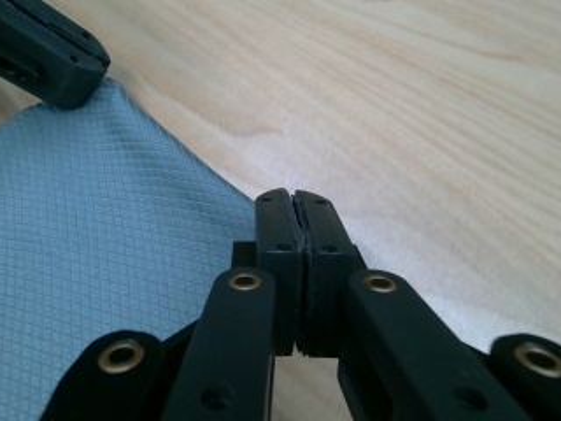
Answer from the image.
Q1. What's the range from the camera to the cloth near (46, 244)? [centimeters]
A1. 10.9

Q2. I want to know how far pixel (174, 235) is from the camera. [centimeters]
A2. 12.5

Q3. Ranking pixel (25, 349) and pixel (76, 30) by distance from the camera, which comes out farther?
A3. pixel (76, 30)

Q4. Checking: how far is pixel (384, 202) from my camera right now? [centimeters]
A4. 13.3

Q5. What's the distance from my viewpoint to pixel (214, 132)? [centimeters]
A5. 14.9

